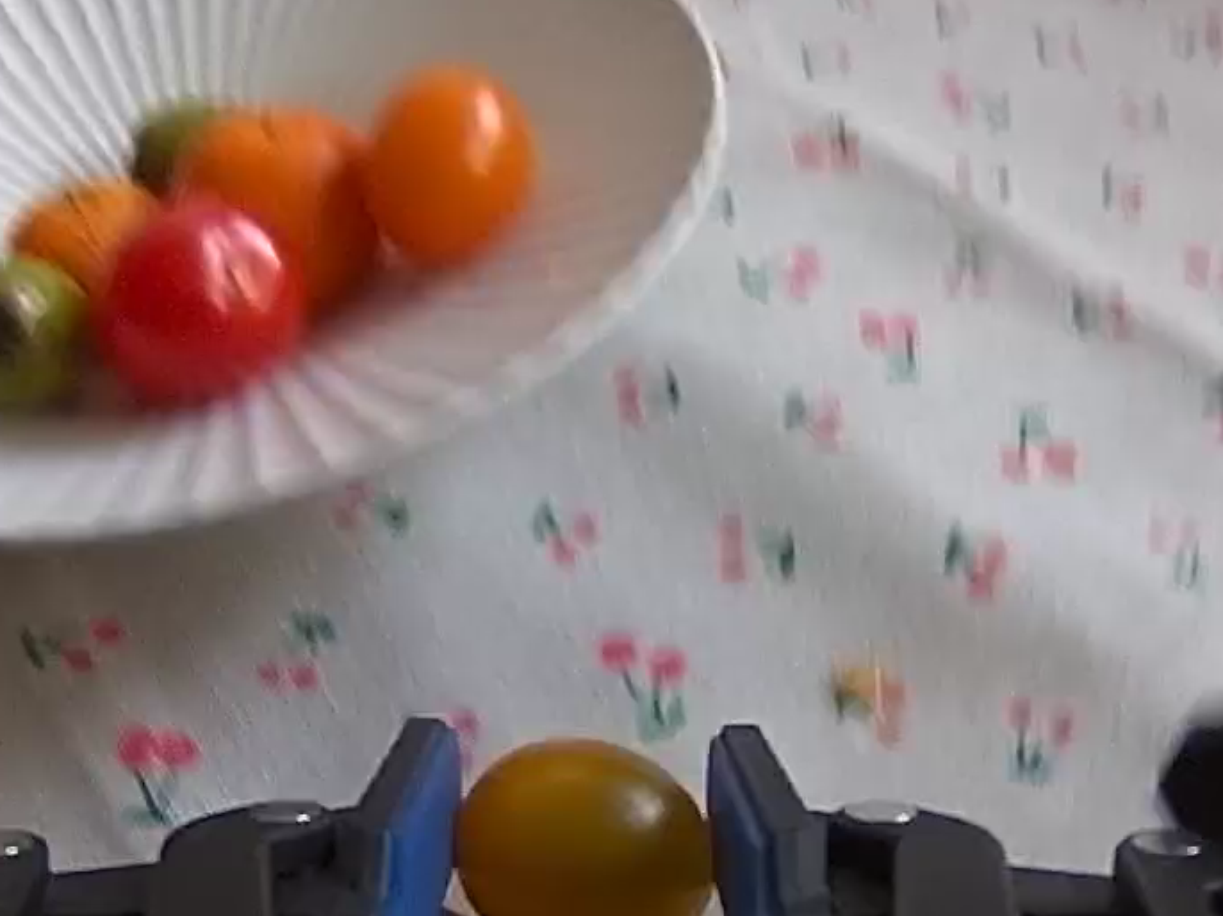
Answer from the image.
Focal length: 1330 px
Suppose the image is cut down the middle and the two halves trade places. Would the red tomato at (x=202, y=309) then sit in the left-hand half?
A) no
B) yes
Answer: A
To bring the red tomato at (x=202, y=309) toward the yellow-orange tomato at (x=448, y=163), should the gripper drag it rightward in the image?
A) yes
B) no
Answer: A
